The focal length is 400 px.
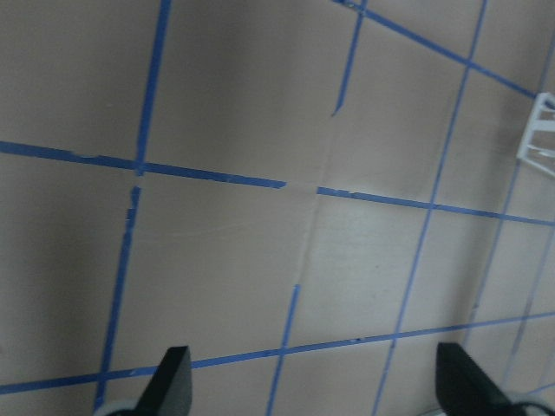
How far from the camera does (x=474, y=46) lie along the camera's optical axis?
2.156ft

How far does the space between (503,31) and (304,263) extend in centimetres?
53.2

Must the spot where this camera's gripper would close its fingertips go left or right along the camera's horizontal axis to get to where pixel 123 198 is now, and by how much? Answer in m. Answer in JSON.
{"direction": "left", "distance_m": 0.174}

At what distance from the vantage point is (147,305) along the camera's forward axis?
456 millimetres

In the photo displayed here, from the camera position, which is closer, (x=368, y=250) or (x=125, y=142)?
(x=125, y=142)

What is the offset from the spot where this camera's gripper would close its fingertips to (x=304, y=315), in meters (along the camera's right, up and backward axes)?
(0.024, -0.097, -0.427)

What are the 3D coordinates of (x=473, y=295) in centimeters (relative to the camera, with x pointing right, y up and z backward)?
(39.7, -17.8, -82.6)

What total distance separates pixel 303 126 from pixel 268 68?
0.084 metres

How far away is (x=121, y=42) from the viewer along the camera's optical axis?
0.385 meters

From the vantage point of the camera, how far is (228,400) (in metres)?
0.547

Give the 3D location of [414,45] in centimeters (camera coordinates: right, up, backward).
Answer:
(19.6, 23.9, -58.4)

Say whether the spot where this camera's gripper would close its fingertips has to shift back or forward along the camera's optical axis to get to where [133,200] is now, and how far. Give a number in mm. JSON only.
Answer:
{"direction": "forward", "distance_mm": 263}

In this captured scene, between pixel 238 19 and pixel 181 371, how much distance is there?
0.404m

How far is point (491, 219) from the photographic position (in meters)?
0.798

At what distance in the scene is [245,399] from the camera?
563mm

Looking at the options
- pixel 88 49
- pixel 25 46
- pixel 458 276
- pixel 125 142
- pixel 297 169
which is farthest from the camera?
pixel 458 276

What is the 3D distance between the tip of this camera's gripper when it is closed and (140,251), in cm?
32.3

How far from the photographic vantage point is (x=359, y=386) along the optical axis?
27.27 inches

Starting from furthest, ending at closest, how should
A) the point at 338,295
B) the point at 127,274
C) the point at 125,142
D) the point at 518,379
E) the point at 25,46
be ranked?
the point at 518,379 > the point at 338,295 > the point at 127,274 > the point at 125,142 > the point at 25,46

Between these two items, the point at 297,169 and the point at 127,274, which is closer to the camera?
the point at 127,274

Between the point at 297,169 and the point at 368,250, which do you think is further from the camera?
the point at 368,250

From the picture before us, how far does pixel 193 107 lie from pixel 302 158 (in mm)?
157

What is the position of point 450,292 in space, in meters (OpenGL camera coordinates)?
(0.330, -0.161, -0.779)

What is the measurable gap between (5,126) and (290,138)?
300 millimetres

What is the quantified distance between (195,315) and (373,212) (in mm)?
303

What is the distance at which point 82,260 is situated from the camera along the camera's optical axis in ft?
1.342

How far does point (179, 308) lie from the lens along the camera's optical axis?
0.479m
